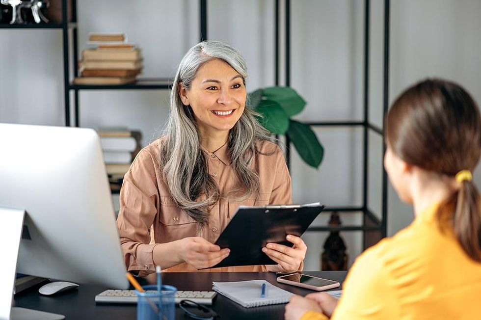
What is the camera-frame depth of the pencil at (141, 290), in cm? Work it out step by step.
Opposite edges: (126, 273), (159, 313)
Real span across the line of sight ≈ 9.8 cm
Span in pixels = √((159 − 126)² + (313 − 273)²) = 52 px
Focal length ≈ 1290 px
Depth = focal length × real span ÷ span in pixels = 1290 × 9.8 ÷ 52 = 243.1 cm
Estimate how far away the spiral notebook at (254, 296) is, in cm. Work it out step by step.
Opposite edges: (212, 283), (293, 294)
Real span across the line of sight ≈ 17.3 cm
Span in pixels = √((293 − 212)² + (294 − 283)²) = 82 px
Depth = focal length × real span ÷ span in pixels = 1290 × 17.3 ÷ 82 = 272.2 cm
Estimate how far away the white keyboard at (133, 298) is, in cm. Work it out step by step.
Opposite edges: (95, 296), (214, 297)
Real span across the line of sight ≈ 24.8 cm
Span in pixels = √((214 − 95)² + (297 − 296)²) = 119 px
Depth = focal length × real span ÷ span in pixels = 1290 × 24.8 ÷ 119 = 268.8 cm
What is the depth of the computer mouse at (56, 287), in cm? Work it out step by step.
Opposite edges: (39, 293), (74, 283)
Real span across the line of sight ≈ 7.8 cm
Span in pixels = √((74 − 39)² + (293 − 283)²) = 36 px
Depth = focal length × real span ÷ span in pixels = 1290 × 7.8 ÷ 36 = 279.5 cm
